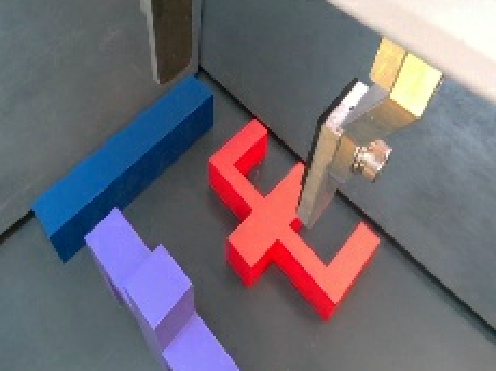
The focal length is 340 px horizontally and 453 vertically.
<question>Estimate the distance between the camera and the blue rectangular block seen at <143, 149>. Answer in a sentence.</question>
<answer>The z-distance from the camera to the blue rectangular block seen at <143, 149> is 0.336 meters.</answer>
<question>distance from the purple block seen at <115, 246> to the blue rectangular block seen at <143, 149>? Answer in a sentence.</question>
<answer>The distance separating the purple block seen at <115, 246> and the blue rectangular block seen at <143, 149> is roughly 0.105 meters.</answer>
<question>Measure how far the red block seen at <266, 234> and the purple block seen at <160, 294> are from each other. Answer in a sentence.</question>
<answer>In the real scene, the red block seen at <266, 234> and the purple block seen at <160, 294> are separated by 0.128 meters, point to point.</answer>
